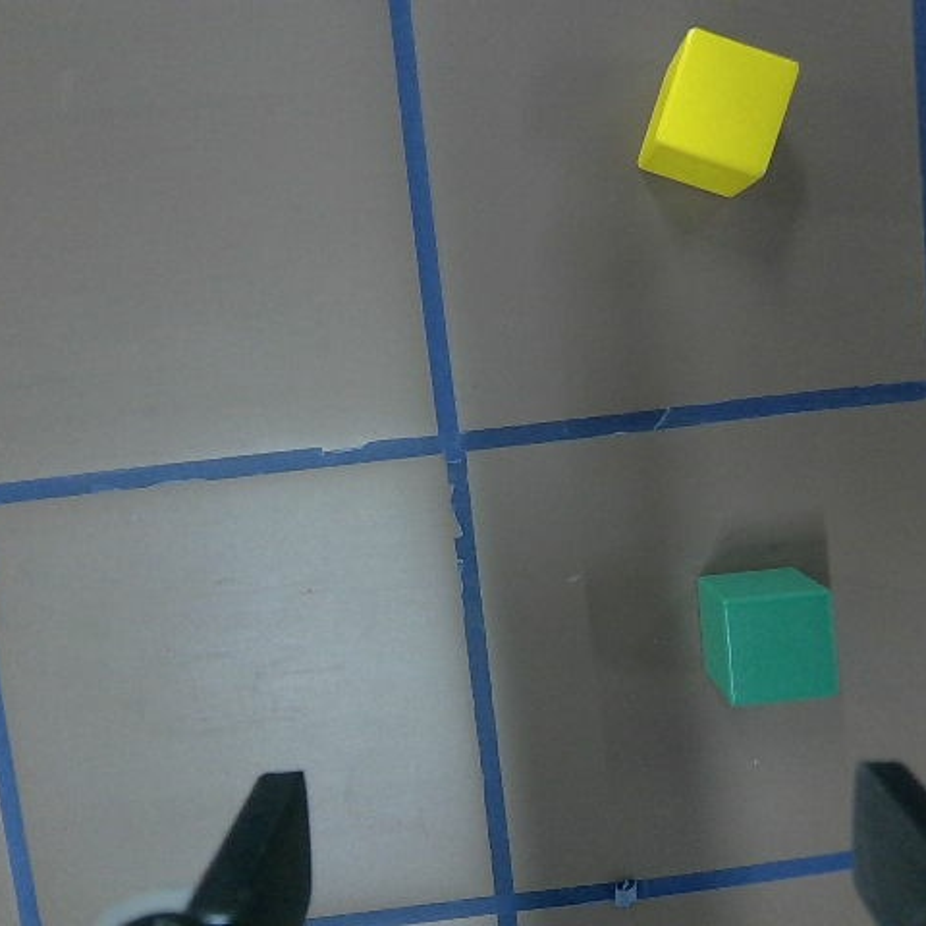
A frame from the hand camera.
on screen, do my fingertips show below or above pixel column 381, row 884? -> above
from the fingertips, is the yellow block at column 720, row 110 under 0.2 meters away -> no
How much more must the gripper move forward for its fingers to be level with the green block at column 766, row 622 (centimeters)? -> ~23.3 centimeters
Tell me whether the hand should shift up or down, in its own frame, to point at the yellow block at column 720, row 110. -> up
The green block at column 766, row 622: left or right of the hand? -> right
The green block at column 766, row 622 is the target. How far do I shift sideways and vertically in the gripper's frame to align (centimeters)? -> 10.1 centimeters right, 3.8 centimeters down
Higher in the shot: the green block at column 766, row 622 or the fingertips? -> the green block at column 766, row 622
